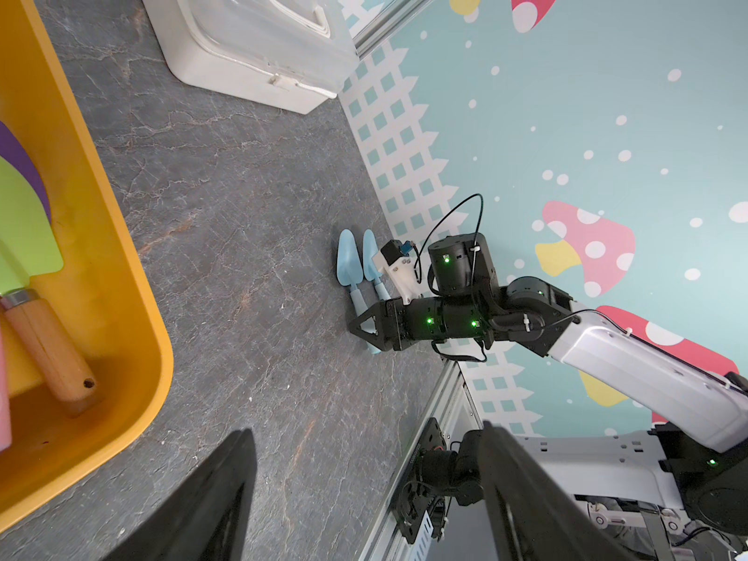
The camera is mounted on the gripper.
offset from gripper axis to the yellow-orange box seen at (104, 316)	left: 20.4 cm, down: 5.3 cm
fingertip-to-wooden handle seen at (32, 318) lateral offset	left: 22.0 cm
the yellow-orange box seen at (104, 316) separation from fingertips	25.5 cm
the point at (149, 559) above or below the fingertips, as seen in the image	below
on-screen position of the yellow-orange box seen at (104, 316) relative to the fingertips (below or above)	above
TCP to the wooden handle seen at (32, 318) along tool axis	11.1 cm
